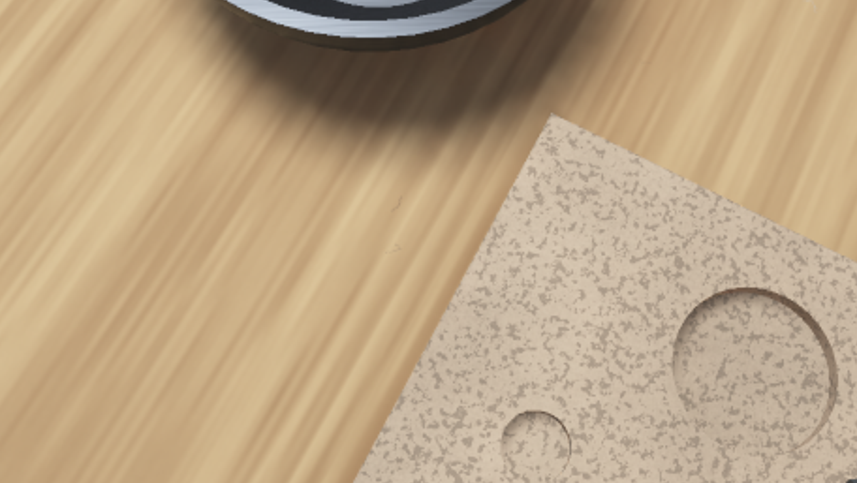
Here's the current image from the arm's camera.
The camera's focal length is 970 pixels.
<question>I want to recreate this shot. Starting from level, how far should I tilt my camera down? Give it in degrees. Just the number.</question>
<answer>74</answer>
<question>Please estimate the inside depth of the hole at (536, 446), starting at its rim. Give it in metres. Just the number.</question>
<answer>0.003</answer>
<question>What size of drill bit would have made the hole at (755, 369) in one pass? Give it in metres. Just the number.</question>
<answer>0.035</answer>
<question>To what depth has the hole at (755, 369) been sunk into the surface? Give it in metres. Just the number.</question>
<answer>0.005</answer>
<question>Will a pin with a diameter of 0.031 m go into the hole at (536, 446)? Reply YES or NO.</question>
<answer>NO.</answer>
